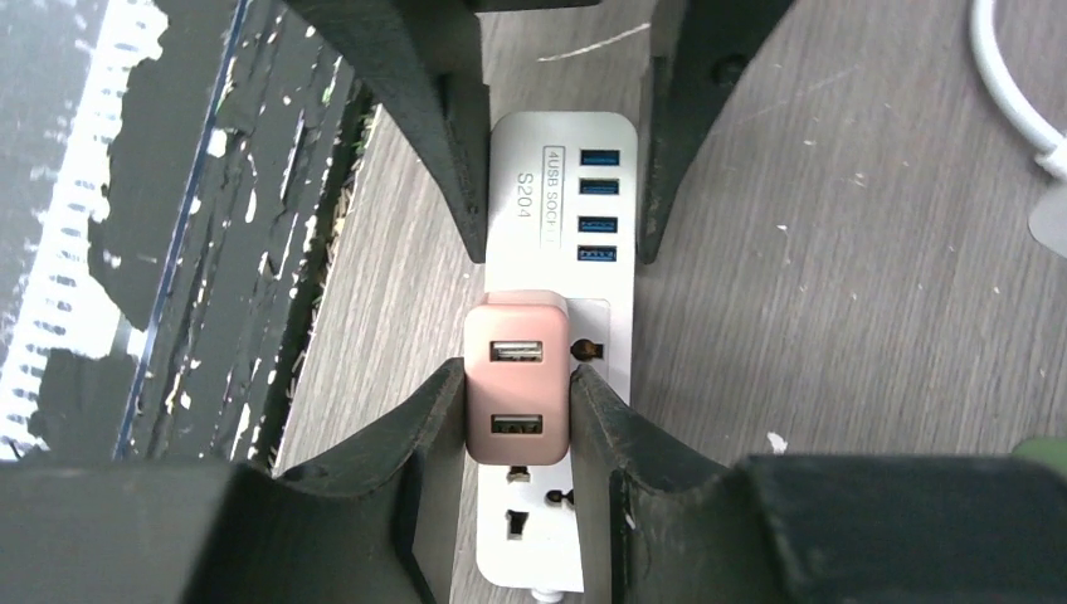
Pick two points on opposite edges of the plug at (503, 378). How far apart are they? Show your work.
Real span ≈ 2.4 cm
Opposite edges: (467, 378), (568, 378)
Span in pixels = 568 - 467 = 101 px
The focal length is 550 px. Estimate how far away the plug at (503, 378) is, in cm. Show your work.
Depth = focal length × real span / span in pixels = 550 × 2.4 / 101 = 13.1 cm
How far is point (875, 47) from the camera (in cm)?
20.7
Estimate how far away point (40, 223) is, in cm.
24.4
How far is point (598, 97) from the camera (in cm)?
22.0
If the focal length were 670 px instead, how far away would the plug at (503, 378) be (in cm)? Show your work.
Depth = focal length × real span / span in pixels = 670 × 2.4 / 101 = 15.9 cm
